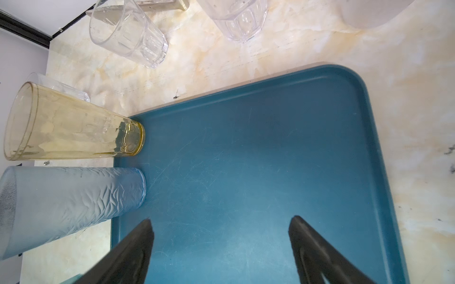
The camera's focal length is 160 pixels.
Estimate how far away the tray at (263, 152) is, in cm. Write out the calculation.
True size ≈ 31.6 cm
Edge pixels: (144, 174), (385, 174)
Size in the image = 385 − 144 = 241 px
Distance = focal length × true size ÷ size in the image = 160 × 31.6 ÷ 241 = 21.0 cm
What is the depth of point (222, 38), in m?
0.251
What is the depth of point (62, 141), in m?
0.189
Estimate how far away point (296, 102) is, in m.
0.191
